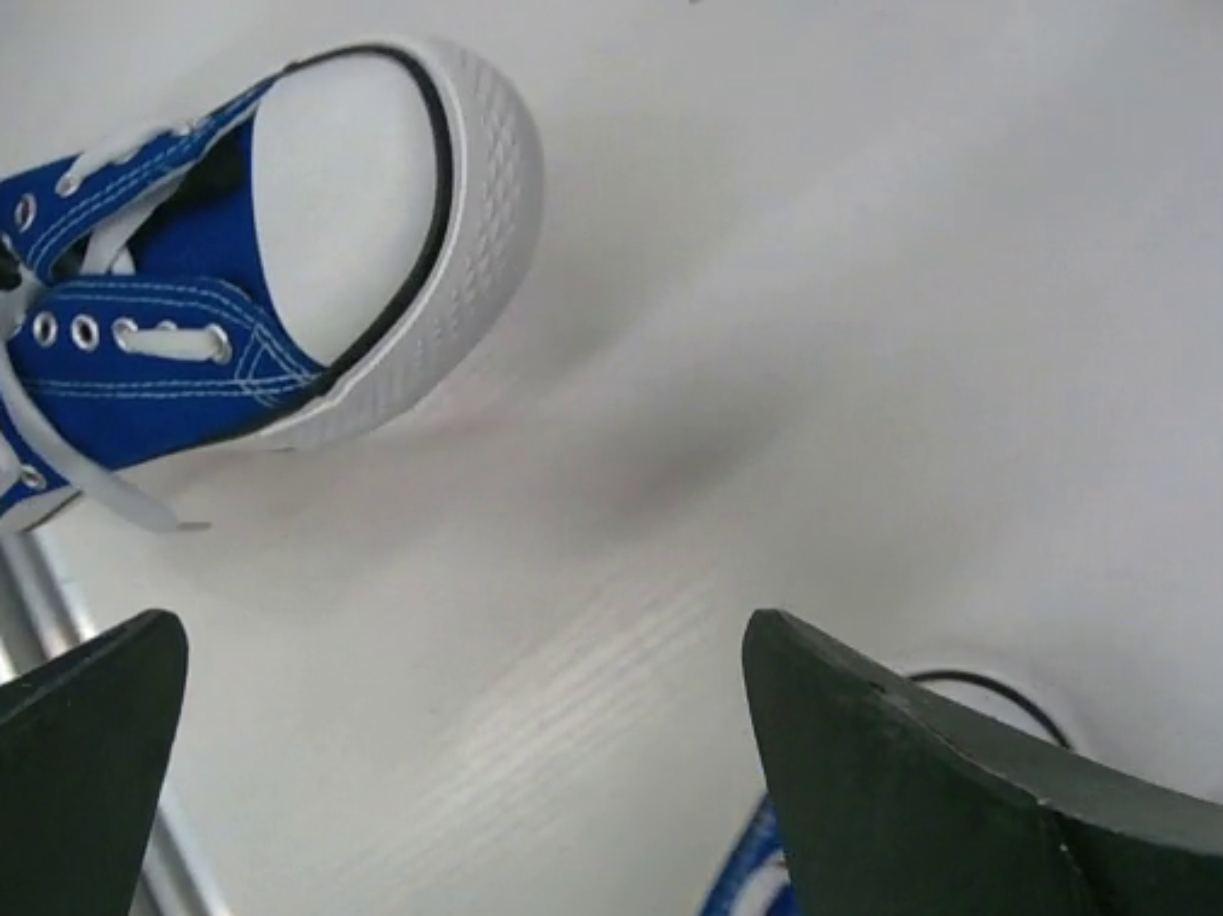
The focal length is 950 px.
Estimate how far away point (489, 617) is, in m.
0.324
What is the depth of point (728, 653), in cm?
29.5
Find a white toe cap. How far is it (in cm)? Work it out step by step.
Location: (344, 170)
Edge pixels: (344, 56), (344, 351)
Apparent span = 351 − 56 = 295 px
Actual span ≈ 6.2 cm
Distance = focal length × actual span / apparent span = 950 × 6.2 / 295 = 20.0 cm
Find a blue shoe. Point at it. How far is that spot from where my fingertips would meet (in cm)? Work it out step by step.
Where the fingertips would meet: pixel (461, 639), depth ≈ 14.9 cm
Blue shoe: pixel (257, 274), depth ≈ 20.7 cm
Ahead = object depth − fingertip depth = 20.7 − 14.9 = 5.8 cm
Right of the fingertips ≈ -4.6 cm
Down from the fingertips ≈ -7.2 cm
Straight-line distance = √(ahead² + right² + down²) = √(5.8² + (-4.6)² + (-7.2)²) = 10.3 cm
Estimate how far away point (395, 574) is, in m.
0.339
